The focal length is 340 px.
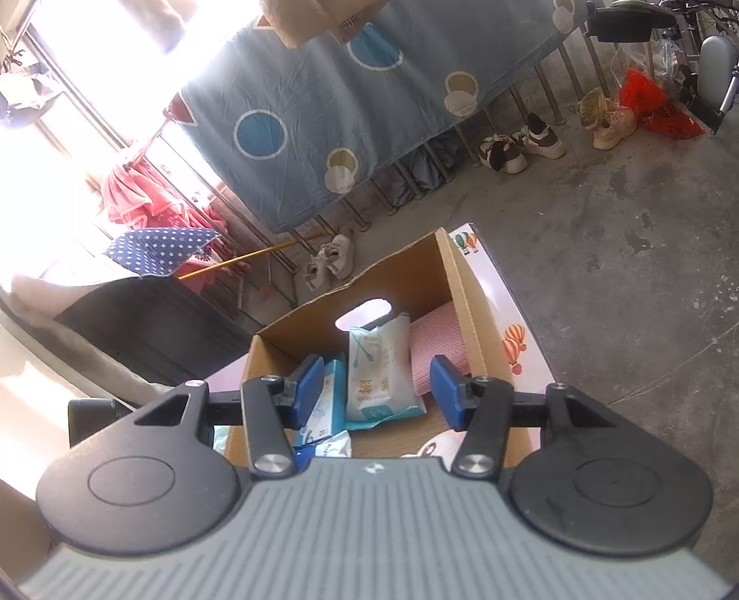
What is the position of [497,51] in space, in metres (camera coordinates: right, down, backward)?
(0.464, -0.889, -1.051)

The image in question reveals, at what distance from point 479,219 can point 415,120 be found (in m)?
0.465

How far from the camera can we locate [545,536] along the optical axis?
0.039 metres

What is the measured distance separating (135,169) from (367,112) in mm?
1152

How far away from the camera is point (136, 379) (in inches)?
25.78

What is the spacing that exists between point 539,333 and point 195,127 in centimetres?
146.7

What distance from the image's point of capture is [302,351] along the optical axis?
1.563ft

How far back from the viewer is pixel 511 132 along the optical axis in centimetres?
129.0

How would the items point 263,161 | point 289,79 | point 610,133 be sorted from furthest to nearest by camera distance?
point 263,161
point 289,79
point 610,133

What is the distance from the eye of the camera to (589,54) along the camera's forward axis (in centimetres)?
105.1

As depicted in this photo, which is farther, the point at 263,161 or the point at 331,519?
the point at 263,161

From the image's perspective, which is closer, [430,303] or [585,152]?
[430,303]

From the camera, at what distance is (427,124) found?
49.98 inches

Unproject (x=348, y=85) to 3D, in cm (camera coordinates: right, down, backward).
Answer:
(-10.3, -74.9, -115.6)

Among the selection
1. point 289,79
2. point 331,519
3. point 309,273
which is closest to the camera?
point 331,519

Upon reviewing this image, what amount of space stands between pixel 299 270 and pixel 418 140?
0.866 meters

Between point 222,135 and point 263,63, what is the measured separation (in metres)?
0.343

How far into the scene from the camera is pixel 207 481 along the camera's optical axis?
0.049 meters

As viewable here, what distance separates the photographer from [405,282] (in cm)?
39.9

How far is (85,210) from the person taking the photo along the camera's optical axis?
132.5 cm

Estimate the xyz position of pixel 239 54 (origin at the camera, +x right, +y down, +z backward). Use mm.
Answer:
(-522, -875, -1039)

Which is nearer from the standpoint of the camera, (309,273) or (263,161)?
(263,161)

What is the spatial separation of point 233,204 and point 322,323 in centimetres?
135.0
